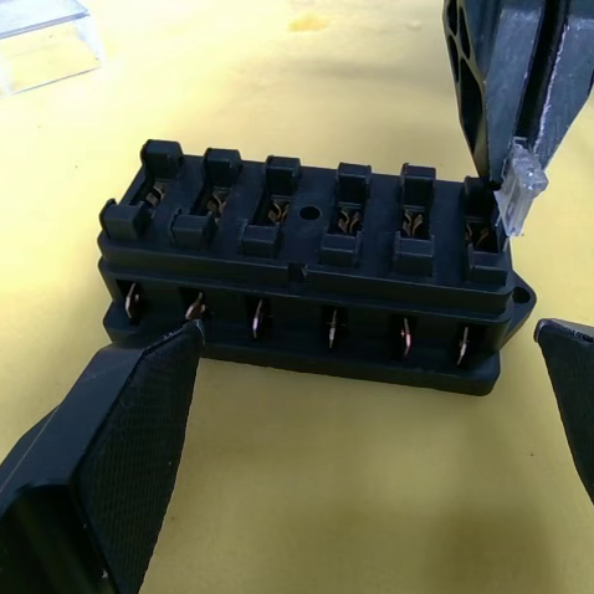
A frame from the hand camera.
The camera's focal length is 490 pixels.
longest dimension the black fuse box
=> Approximately 0.103 m
From this photo, how wide is the black fuse box?
=> Approximately 0.050 m
